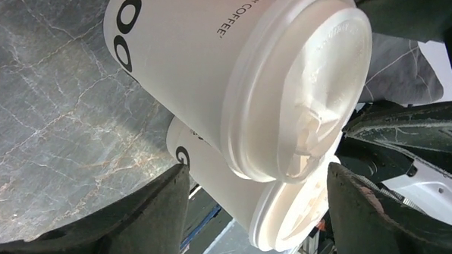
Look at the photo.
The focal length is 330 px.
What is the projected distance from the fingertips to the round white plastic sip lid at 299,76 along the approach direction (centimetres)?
0.8 cm

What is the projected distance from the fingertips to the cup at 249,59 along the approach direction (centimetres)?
0.8 cm

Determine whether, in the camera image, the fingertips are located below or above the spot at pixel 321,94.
Below

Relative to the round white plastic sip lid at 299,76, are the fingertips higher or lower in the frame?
Lower

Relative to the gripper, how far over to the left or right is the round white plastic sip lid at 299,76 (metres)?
Right by 0.016 m

